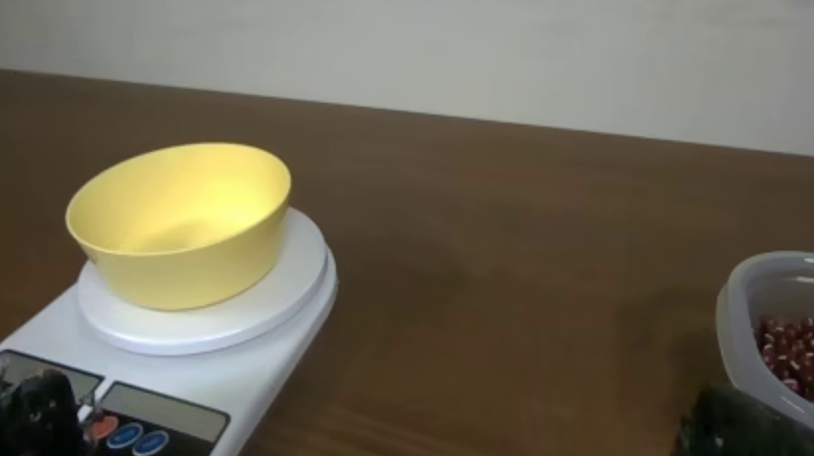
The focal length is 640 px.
(1) What about the white scale at pixel (247, 374), within 30 cm of the jaw tips?
Solution: Yes.
(2) What distance separates the pale-yellow bowl at pixel (180, 224) from the camera? (Unit: cm) A rough figure will do. Tell me briefly.
Solution: In camera coordinates, the pale-yellow bowl at pixel (180, 224) has a depth of 40 cm.
(3) Left or right of the claw is the pale-yellow bowl at pixel (180, 224)? Tell me briefly.
Solution: Horizontally, the pale-yellow bowl at pixel (180, 224) is offset from the gripper to the left.
